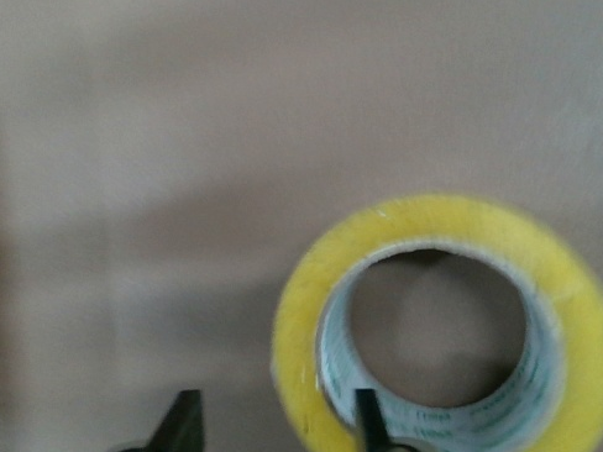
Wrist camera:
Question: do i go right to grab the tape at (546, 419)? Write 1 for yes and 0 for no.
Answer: 1

